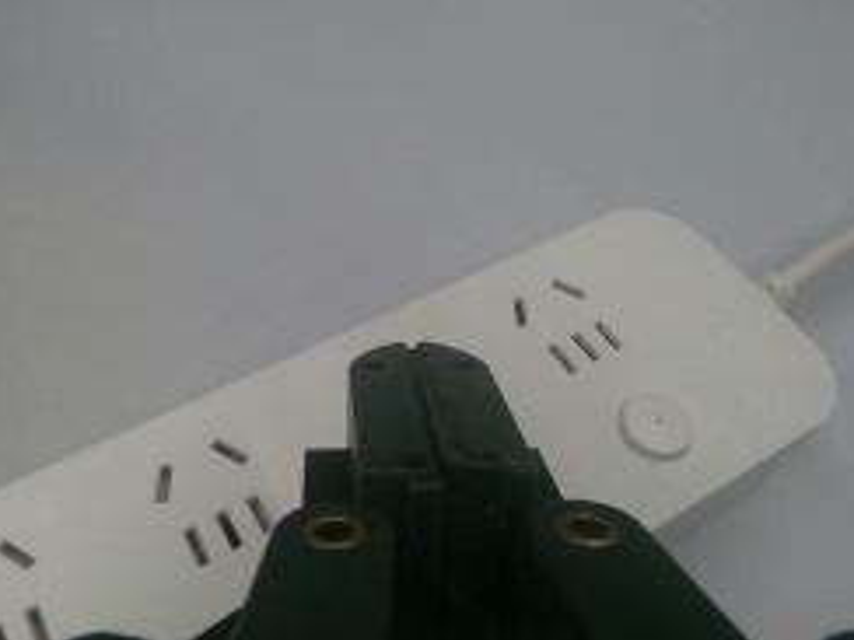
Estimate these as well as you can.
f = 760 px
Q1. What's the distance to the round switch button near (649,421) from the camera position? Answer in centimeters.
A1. 15.2 centimeters.

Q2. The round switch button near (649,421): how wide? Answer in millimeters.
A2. 14 millimeters.

